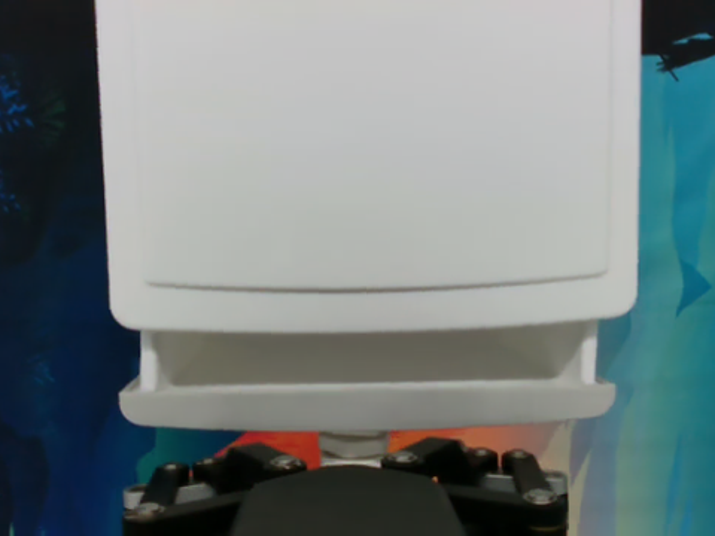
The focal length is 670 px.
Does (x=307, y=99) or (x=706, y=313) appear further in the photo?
(x=706, y=313)

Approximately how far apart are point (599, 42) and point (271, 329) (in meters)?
0.138

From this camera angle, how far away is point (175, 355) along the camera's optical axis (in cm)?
23.7

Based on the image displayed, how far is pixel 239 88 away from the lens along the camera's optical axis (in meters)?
0.208

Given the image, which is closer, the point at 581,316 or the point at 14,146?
the point at 581,316

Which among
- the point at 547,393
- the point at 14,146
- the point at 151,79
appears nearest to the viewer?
the point at 151,79

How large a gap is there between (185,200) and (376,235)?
0.061 meters

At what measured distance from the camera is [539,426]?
0.415 metres

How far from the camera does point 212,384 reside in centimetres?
23.8

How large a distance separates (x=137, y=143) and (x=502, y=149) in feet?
0.376

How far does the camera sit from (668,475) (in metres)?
0.427

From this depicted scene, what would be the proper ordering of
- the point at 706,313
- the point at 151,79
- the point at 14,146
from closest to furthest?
the point at 151,79
the point at 14,146
the point at 706,313

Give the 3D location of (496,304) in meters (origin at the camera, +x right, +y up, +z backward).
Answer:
(0.045, -0.012, -0.219)

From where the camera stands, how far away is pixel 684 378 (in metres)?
0.420

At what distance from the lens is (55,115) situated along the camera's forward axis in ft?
1.272

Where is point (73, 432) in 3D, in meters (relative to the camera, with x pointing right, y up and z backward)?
(-0.169, -0.098, -0.399)

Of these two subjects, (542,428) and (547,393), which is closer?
(547,393)

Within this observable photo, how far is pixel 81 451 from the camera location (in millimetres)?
400

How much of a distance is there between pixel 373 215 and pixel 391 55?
0.161ft

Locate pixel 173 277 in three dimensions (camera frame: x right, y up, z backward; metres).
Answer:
(-0.059, -0.003, -0.214)

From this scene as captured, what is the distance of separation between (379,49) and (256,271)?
0.079m

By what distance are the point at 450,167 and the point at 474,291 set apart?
40 mm

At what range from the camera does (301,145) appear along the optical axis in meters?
0.210
